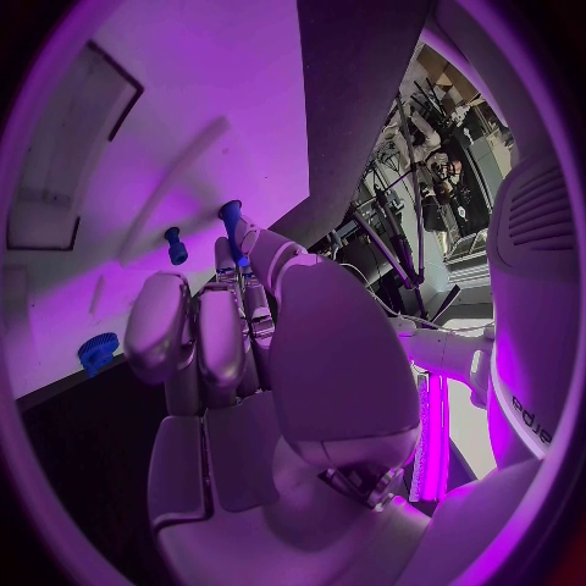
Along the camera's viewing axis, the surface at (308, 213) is 28.6 cm out.
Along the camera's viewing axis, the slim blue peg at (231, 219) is 12.1 cm out.
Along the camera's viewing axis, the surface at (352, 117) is 11.9 cm out.
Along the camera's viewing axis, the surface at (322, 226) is 45.1 cm out.
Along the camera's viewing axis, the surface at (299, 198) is 21.4 cm out.
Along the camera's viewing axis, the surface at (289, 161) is 13.4 cm out.
